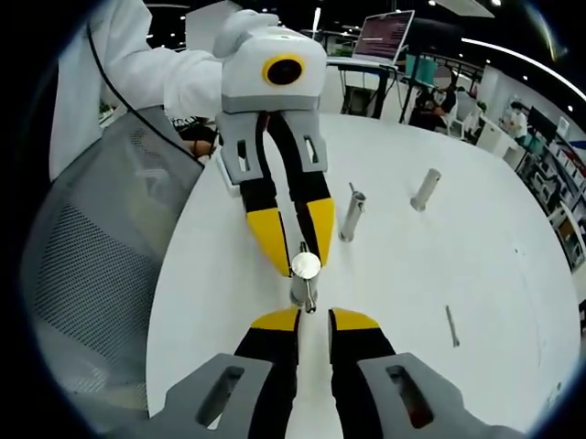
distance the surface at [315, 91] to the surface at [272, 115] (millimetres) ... 44
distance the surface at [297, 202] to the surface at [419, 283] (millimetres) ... 163
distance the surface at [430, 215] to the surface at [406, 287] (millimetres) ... 136
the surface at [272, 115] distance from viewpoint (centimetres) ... 14.5
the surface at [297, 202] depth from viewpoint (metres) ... 0.140
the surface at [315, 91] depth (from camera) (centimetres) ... 11.9
